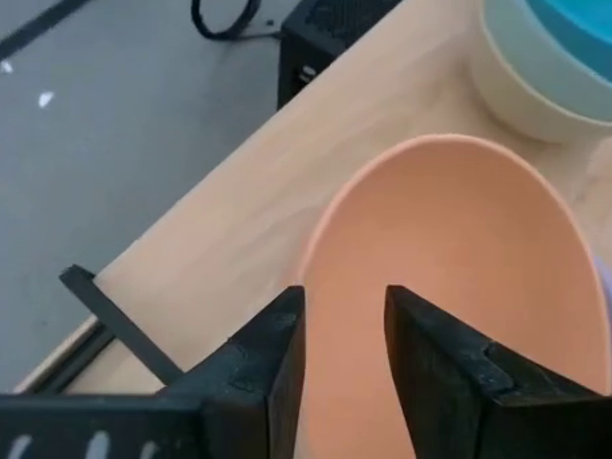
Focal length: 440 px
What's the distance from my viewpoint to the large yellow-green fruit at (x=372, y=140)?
Not in view

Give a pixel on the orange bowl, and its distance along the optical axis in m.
(x=469, y=257), 0.20 m

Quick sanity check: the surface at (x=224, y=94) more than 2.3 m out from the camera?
No

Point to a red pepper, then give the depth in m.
No red pepper in this image

